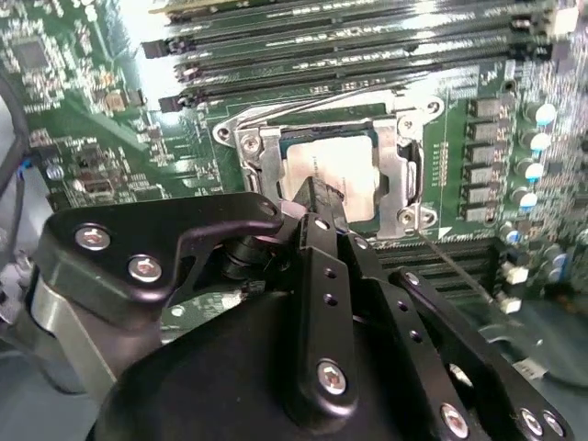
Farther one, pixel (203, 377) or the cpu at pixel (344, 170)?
the cpu at pixel (344, 170)
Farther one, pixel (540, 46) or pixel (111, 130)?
pixel (111, 130)
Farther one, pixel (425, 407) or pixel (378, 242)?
pixel (378, 242)
